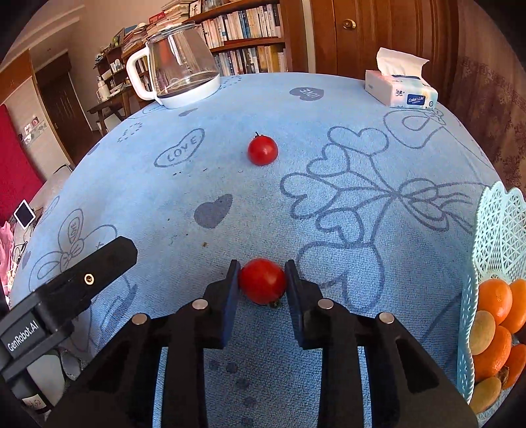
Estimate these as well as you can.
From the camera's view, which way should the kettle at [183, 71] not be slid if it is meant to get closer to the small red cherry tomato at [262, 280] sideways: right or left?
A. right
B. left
B. left

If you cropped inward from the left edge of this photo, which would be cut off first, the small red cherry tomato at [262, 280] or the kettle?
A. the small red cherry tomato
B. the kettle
B. the kettle

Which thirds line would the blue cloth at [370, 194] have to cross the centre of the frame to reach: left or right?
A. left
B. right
A. left

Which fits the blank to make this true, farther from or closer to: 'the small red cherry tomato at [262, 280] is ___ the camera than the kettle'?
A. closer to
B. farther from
A. closer to

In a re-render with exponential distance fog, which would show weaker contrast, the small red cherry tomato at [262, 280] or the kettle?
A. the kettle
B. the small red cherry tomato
A. the kettle

